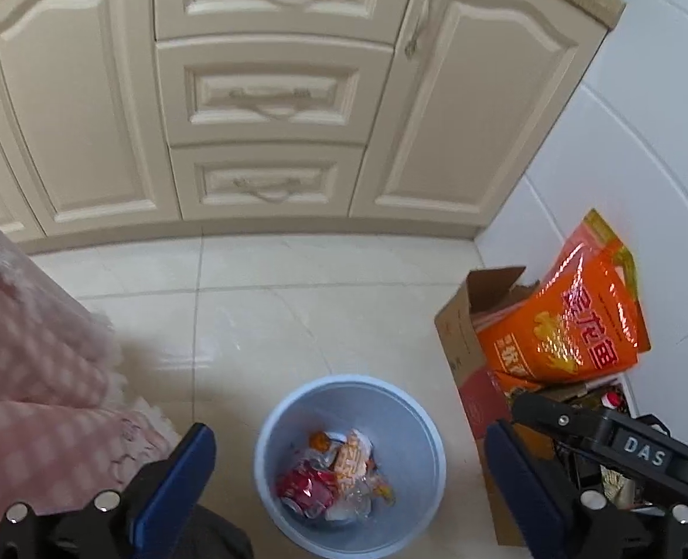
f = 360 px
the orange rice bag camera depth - 56.9 cm.
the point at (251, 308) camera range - 80.2 cm.
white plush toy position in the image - White plush toy not visible.
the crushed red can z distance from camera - 52.9 cm.
